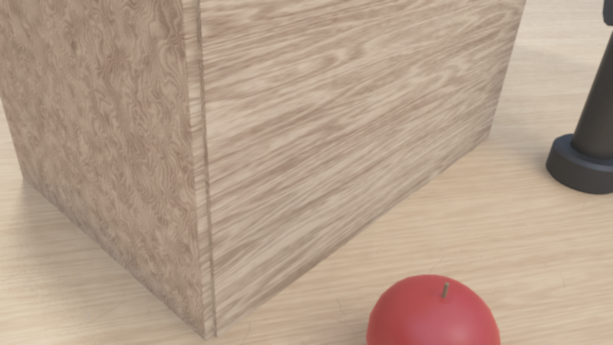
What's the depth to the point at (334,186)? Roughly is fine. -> 40cm
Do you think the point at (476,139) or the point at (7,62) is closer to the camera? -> The point at (7,62)
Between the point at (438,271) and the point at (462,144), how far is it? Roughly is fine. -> 19cm
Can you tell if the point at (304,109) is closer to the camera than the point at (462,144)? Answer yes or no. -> Yes
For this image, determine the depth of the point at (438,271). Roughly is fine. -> 43cm
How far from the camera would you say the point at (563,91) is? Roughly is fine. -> 78cm
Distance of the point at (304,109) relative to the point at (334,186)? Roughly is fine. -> 9cm
